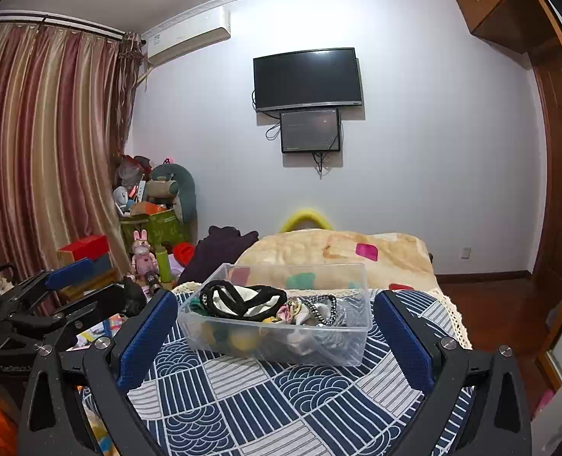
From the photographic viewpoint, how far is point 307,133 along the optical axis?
1.48 metres

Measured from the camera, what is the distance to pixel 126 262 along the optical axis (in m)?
1.62

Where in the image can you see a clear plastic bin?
(277,351)

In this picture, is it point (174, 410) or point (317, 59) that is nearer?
point (174, 410)

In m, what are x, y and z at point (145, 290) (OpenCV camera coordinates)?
(-0.608, 0.282, 0.921)

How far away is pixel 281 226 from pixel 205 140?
36.30 inches

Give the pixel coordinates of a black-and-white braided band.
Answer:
[325, 307]

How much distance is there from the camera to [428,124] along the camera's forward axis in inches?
51.12

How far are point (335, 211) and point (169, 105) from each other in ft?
5.50

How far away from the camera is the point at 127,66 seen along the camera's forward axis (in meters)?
1.51

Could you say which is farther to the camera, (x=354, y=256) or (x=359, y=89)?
(x=359, y=89)

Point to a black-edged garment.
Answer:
(240, 302)

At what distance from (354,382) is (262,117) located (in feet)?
5.56

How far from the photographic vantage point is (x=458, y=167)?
1.31 m

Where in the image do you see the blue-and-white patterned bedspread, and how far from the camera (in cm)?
(281,407), 21.1 cm

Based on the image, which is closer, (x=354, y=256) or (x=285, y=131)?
(x=354, y=256)

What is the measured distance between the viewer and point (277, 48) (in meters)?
1.40

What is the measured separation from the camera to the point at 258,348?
0.28 meters

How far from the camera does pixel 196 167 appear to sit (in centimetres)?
182.8

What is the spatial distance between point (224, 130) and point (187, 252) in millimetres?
1007

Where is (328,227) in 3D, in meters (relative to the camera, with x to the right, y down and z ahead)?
(0.338, -0.006, 1.677)
